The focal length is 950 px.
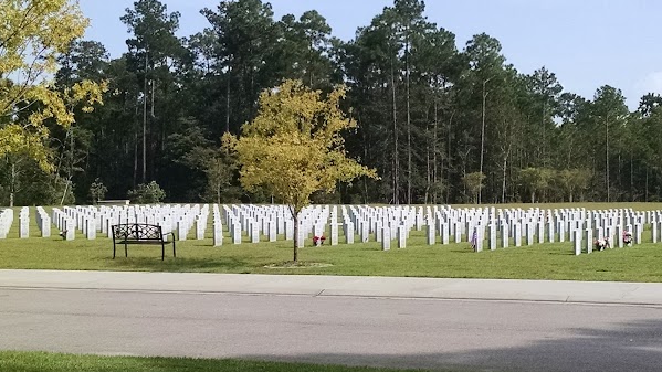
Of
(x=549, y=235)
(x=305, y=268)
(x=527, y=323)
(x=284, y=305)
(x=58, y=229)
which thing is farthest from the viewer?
(x=58, y=229)

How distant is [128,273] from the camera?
21.1 m

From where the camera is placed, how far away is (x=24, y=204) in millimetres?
75619

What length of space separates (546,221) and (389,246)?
1146 centimetres

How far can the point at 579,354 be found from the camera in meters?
10.0

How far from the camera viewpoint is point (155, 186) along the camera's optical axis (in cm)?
7949

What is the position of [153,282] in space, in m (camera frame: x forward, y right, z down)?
(19.07, -3.48, 1.90)

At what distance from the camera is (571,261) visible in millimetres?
22854

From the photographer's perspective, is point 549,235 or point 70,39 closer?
point 70,39

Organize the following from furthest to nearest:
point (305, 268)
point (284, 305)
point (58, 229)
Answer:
point (58, 229)
point (305, 268)
point (284, 305)

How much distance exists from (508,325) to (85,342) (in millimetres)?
5367

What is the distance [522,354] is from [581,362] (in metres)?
0.73

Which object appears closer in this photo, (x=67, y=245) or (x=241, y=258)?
(x=241, y=258)

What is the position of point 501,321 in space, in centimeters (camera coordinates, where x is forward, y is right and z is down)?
(1294, 234, 187)

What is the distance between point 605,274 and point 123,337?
1096 cm

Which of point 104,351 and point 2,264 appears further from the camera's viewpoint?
point 2,264

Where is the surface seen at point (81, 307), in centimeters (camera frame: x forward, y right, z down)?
(1531, -390, 191)

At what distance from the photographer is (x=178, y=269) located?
2240 cm

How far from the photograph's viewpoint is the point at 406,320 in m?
13.2

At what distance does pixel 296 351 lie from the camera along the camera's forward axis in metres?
10.5

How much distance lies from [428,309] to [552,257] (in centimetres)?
1052

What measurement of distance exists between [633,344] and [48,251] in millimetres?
20515

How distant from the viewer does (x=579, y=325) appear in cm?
1245
